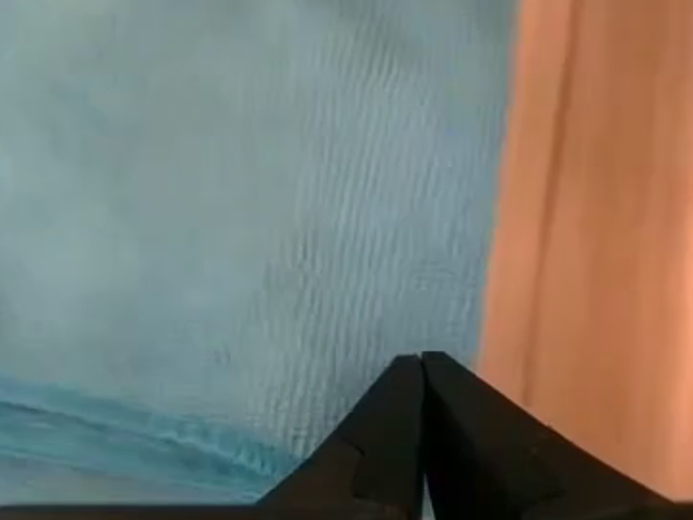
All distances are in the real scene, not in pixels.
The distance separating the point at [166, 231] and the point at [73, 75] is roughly 4.3 cm.
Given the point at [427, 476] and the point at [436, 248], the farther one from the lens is the point at [436, 248].
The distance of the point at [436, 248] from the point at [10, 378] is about 9.2 cm.
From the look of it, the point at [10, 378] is 12.4 cm from the camera.
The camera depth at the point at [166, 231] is 13.3 cm.
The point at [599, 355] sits 13.9 cm from the camera.
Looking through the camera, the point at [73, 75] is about 14.2 cm away.
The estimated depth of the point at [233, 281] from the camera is 13.1 cm.
